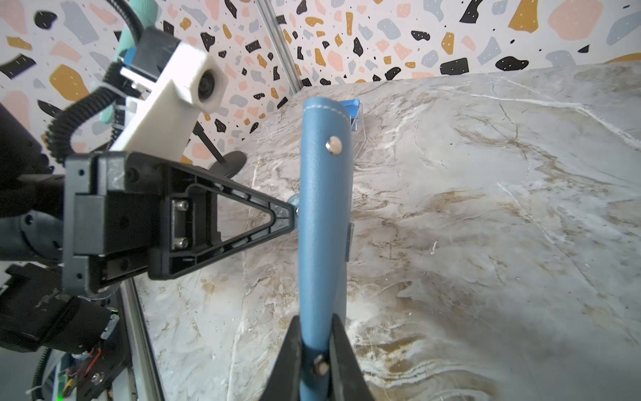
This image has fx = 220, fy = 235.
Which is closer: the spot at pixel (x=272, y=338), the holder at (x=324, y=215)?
the holder at (x=324, y=215)
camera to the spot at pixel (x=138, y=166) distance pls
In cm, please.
11.5 centimetres
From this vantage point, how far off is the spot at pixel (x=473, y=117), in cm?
37.4 centimetres
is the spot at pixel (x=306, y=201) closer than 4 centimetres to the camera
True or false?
false
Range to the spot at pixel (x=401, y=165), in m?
0.364 metres
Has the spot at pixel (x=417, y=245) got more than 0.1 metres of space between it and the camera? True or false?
true
